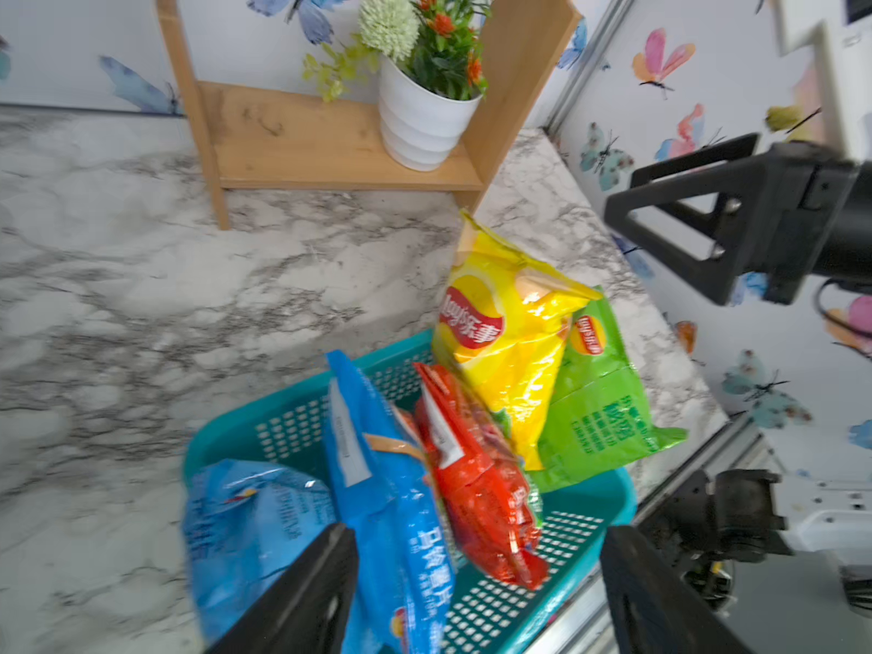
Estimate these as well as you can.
Q: How far is the yellow bag near 510,301 from where the fingertips are? Tell me briefly.
A: It measures 213mm.
Q: What's the along-axis gap between the gripper tips and the green potato chips bag near 598,432? Tell me briefly.
A: Around 204mm to go.
Q: If I wanted my jaws lined up with the green potato chips bag near 598,432, how far would I slide sideways? Tell me briefly.
A: It's 113mm right.
